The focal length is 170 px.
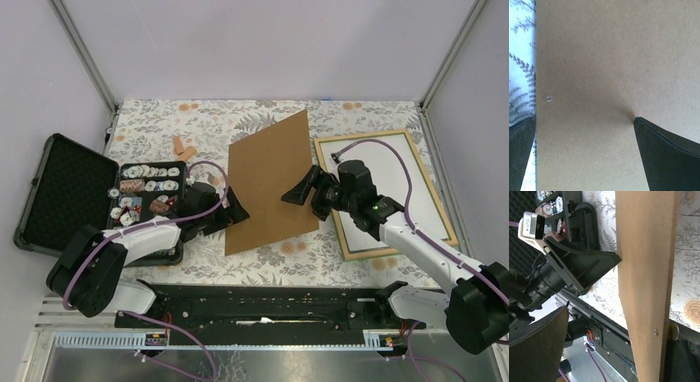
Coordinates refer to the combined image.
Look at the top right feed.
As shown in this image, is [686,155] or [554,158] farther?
[554,158]

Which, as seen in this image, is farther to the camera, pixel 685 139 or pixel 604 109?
pixel 604 109

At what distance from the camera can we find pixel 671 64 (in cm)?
17.3

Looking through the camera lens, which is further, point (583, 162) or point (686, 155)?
point (583, 162)

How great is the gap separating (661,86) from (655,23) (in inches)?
2.33

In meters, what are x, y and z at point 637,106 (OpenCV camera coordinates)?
(0.032, 0.011, 0.173)

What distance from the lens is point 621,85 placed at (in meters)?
0.16

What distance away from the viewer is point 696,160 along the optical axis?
6.9 cm

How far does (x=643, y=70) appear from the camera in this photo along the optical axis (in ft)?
0.54

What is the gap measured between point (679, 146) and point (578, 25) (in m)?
0.11

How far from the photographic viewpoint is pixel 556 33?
135mm

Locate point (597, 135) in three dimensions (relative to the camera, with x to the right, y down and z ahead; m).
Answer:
(-0.007, 0.040, 0.169)

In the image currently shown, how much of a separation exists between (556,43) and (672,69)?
113 mm

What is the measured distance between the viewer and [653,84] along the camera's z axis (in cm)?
17.2

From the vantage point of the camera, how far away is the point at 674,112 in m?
0.19

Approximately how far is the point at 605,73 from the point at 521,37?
7.4 centimetres

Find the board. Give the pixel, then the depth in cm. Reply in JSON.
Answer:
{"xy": [641, 59], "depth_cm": 16.2}

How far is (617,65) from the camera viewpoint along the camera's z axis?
156mm
